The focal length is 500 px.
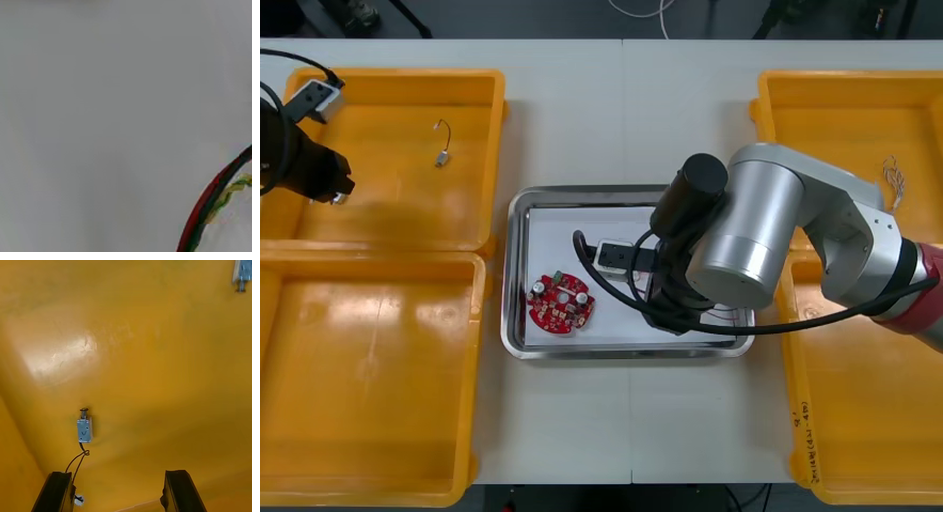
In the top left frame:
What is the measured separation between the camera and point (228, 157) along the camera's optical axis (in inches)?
5.26

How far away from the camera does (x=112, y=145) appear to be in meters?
0.137

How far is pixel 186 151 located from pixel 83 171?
29mm

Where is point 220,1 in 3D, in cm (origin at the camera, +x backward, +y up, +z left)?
(-12.7, 3.1, -2.4)

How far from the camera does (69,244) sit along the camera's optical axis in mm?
144

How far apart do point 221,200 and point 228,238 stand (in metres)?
0.011

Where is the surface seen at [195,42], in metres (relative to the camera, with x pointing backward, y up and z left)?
(-0.130, 0.021, -0.018)

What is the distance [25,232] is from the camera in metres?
0.145

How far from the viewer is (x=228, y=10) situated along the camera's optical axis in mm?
127

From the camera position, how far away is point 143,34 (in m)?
0.131

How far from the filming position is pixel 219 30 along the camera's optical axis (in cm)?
12.8

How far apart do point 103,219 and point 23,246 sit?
0.082 feet

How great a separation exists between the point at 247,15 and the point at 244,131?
0.098 feet

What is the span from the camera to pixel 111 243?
14.2cm

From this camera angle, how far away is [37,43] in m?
0.135

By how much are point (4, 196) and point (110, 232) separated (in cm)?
3.1

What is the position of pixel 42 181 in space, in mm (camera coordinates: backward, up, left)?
(-142, -15, 23)

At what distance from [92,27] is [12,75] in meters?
0.025
